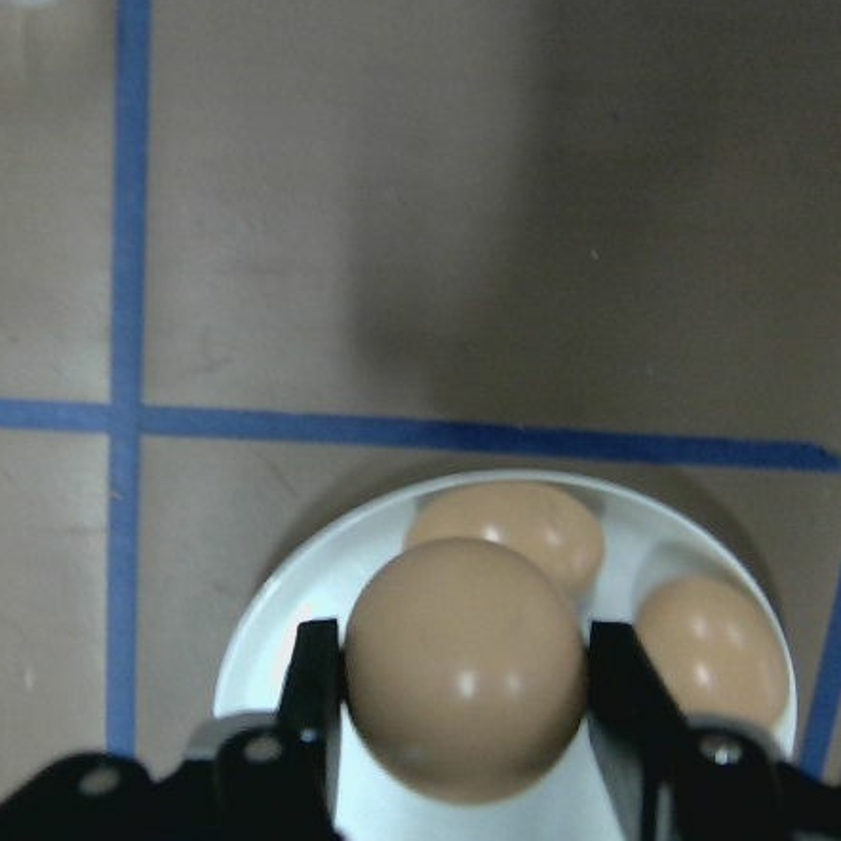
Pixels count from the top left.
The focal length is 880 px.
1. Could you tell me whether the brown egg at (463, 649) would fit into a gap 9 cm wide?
yes
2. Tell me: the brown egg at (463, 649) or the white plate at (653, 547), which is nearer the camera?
brown egg
